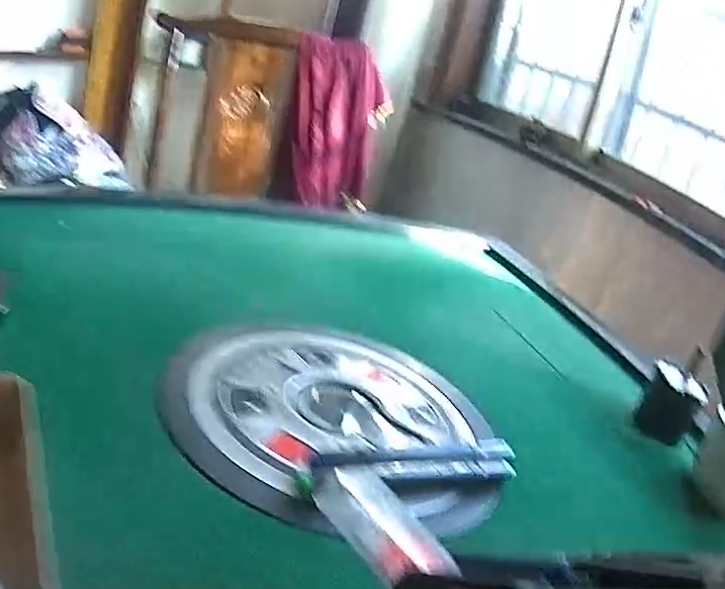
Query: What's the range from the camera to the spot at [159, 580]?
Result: 23 cm
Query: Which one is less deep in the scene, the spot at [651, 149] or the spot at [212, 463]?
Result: the spot at [212, 463]
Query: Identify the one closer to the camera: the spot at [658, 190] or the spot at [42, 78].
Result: the spot at [658, 190]
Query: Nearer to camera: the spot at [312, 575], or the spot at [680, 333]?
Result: the spot at [312, 575]
